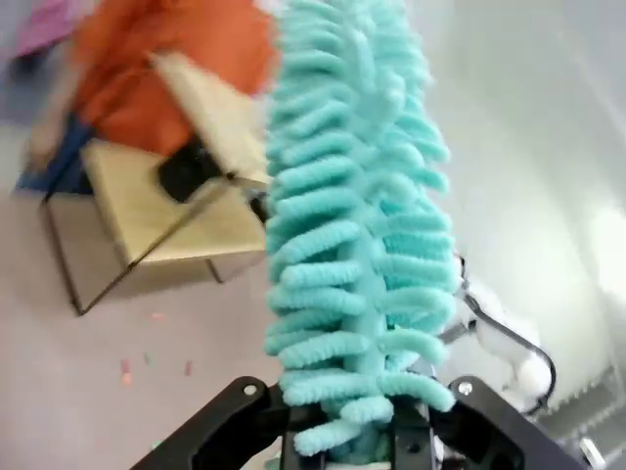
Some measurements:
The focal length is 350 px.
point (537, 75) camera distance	6.6 feet
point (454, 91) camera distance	8.1 feet
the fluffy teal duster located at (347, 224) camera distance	0.3 feet
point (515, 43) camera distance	6.6 feet
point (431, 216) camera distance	0.4 feet
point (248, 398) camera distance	0.3 feet
